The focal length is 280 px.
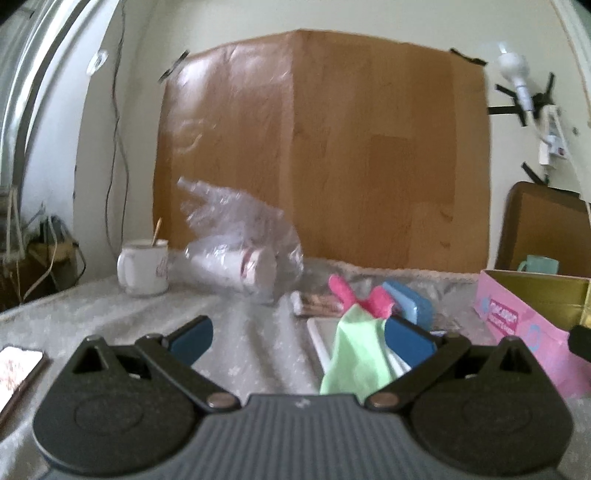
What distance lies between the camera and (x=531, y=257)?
1.356ft

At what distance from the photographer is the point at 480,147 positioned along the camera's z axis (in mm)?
435

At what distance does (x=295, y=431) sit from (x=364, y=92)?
533 mm

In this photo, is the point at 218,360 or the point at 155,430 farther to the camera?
the point at 218,360

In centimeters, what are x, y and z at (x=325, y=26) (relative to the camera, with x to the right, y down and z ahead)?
(4.9, -48.0, 43.3)

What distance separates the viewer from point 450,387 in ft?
0.19

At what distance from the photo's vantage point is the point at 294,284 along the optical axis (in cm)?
45.5

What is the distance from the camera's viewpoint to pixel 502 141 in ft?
1.39

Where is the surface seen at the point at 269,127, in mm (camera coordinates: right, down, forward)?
(-66, -244, 494)

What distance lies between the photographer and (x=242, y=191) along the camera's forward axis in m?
0.50

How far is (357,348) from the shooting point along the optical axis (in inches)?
8.92

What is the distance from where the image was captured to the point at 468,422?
4.4 cm

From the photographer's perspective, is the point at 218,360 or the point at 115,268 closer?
the point at 218,360

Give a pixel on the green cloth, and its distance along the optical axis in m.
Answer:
(357, 355), 0.222 m

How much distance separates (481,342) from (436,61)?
0.52 metres

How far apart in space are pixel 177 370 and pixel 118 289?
41.8 cm

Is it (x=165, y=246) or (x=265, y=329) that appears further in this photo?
(x=165, y=246)

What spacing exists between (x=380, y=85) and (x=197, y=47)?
444mm
